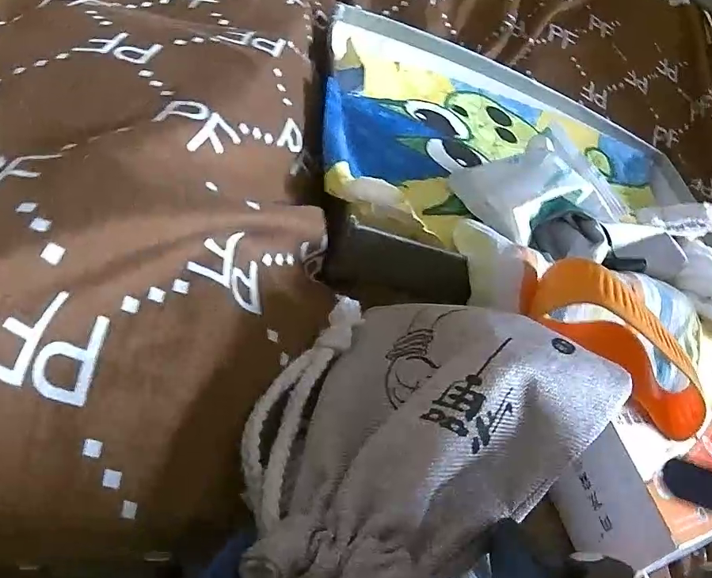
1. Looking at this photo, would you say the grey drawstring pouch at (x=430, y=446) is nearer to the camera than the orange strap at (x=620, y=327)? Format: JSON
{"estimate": true}
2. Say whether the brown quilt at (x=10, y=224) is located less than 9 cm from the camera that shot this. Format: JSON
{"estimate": false}
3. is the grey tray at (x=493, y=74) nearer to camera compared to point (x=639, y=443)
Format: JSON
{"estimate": false}
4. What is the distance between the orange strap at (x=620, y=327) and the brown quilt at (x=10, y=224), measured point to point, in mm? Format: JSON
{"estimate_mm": 223}
